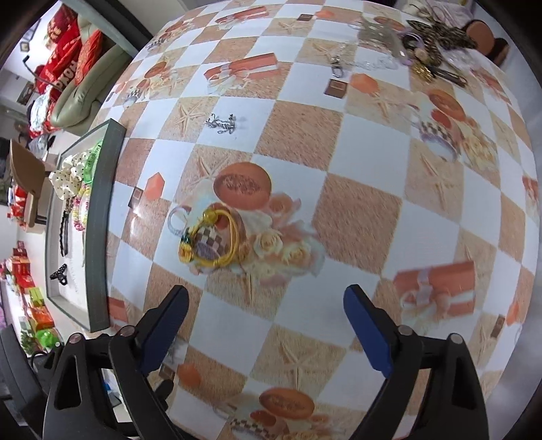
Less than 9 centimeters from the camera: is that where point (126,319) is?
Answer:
No
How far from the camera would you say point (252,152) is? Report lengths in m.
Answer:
About 0.176 meters
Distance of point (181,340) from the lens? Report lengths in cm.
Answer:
About 17.6 centimeters
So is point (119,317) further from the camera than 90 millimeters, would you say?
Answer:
Yes
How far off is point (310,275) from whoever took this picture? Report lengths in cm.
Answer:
About 15.4 centimeters
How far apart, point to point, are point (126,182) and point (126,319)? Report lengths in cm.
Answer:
About 17.0 centimeters
